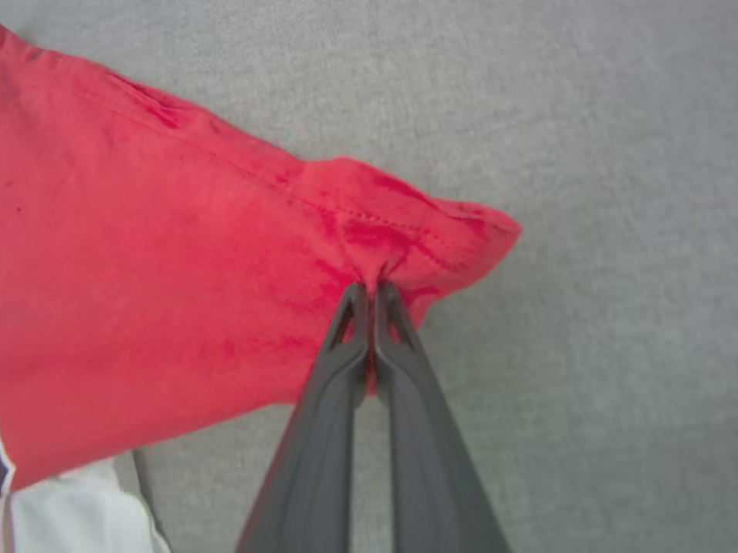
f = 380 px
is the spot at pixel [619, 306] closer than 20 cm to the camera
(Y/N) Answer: Y
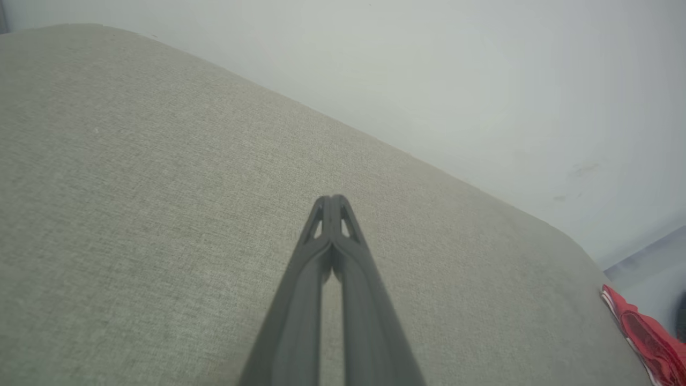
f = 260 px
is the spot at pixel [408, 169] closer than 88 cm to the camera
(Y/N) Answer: Y
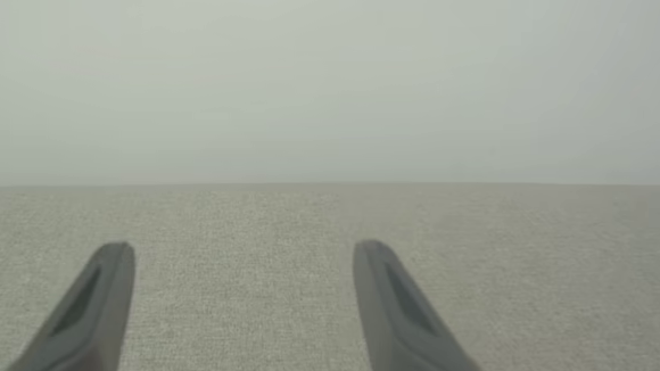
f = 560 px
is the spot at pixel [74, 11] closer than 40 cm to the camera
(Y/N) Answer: N
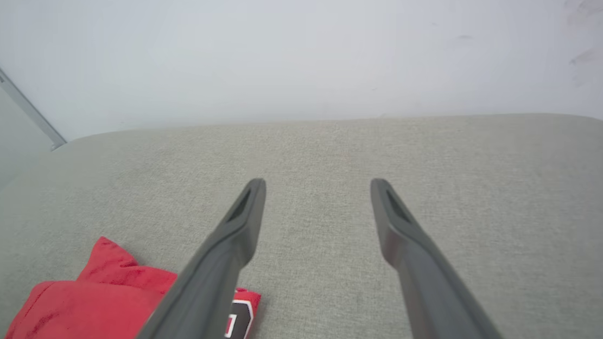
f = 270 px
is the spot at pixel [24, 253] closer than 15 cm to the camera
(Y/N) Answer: N
